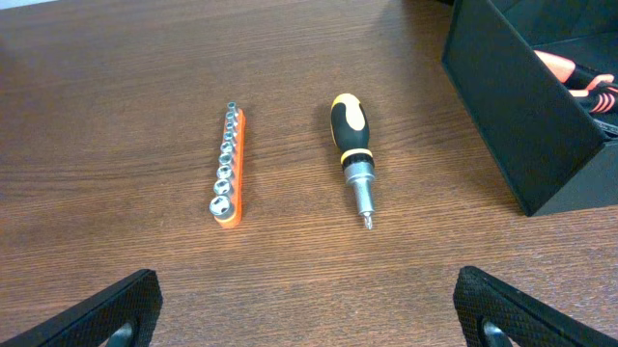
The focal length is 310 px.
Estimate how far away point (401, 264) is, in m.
0.209
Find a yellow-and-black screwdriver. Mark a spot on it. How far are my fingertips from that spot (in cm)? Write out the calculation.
Where the fingertips would meet: pixel (306, 285), depth ≈ 9.5 cm
Yellow-and-black screwdriver: pixel (349, 120), depth ≈ 24.8 cm
Forward = object depth - fingertip depth = 24.8 - 9.5 = 15.3 cm
Right of the fingertips ≈ 3.2 cm
Down from the fingertips ≈ -7.7 cm
Distance = √(forward² + right² + down²) = √(15.3² + 3.2² + (-7.7)²) = 17.4 cm
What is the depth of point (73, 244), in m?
0.249
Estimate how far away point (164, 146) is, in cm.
29.9
